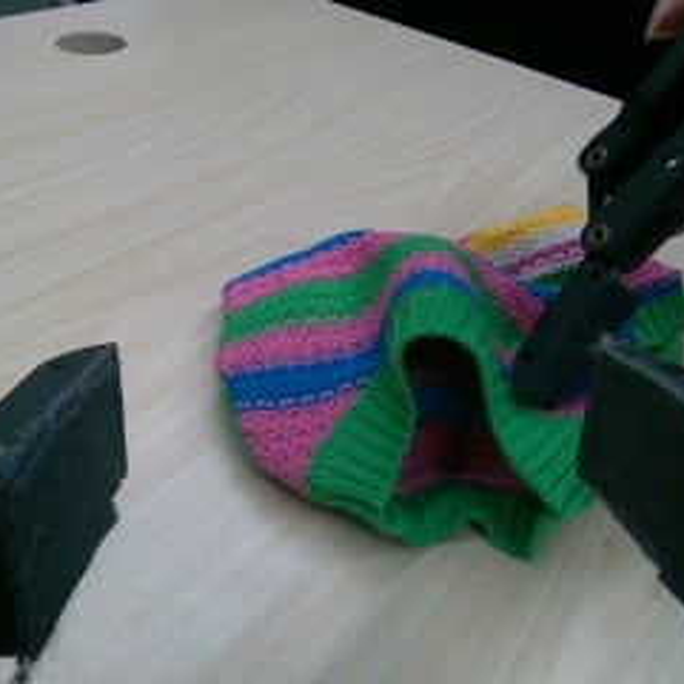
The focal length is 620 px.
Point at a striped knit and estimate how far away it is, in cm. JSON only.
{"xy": [377, 323], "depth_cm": 18.9}
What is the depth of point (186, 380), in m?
0.218
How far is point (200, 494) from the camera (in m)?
0.186
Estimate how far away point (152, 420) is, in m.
0.204
